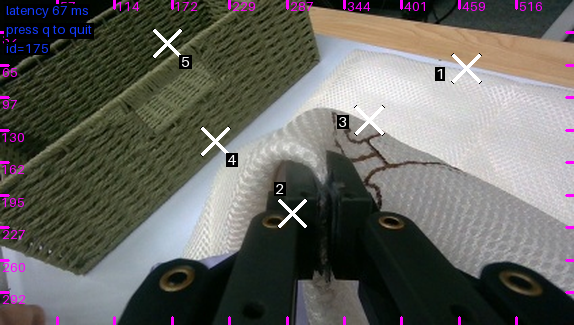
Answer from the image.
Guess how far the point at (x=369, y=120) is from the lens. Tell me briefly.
Depth: 30.6cm.
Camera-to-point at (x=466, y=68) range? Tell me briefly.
About 31.8cm.
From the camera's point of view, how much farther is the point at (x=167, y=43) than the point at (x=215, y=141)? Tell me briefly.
by 15.8cm
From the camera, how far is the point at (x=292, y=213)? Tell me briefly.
8.2cm from the camera.
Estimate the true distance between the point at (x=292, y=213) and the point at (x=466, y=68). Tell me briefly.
Approximately 32.7cm.
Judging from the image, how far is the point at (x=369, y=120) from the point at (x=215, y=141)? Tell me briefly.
Estimated: 17.4cm.
